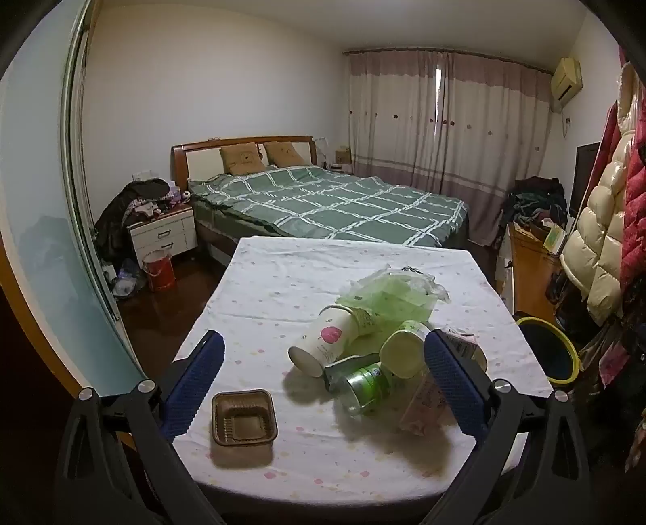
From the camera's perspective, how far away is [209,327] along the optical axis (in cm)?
38.0

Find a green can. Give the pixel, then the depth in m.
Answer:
[370,384], 0.251 m

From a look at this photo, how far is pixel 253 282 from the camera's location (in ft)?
1.642

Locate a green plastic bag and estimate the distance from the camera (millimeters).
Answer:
(388, 295), 304 millimeters

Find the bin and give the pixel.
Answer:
[549, 351]

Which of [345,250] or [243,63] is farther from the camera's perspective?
[243,63]

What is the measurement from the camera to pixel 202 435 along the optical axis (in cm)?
21.4

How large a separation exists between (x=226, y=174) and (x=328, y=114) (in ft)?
6.325

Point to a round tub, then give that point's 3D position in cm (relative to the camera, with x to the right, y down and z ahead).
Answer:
[404,353], at (8.8, 9.2, 23.8)

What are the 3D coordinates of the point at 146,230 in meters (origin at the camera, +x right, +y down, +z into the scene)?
(-1.332, -0.269, 1.553)

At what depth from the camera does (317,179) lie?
8.260ft

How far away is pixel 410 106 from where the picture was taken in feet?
8.705

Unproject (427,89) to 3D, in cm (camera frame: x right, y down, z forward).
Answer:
(139.5, -228.9, 239.8)

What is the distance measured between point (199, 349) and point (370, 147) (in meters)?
3.671

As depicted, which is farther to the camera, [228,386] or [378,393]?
[228,386]

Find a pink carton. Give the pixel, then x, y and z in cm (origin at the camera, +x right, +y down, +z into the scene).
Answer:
[424,404], at (10.8, 14.3, 21.2)

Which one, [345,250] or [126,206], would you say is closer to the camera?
[345,250]

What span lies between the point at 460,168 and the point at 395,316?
10.151ft

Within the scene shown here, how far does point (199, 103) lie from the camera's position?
1822 millimetres

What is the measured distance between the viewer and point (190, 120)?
183.9 cm

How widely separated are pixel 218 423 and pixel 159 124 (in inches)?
95.27

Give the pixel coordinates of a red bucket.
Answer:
[160, 269]

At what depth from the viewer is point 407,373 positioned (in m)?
0.232
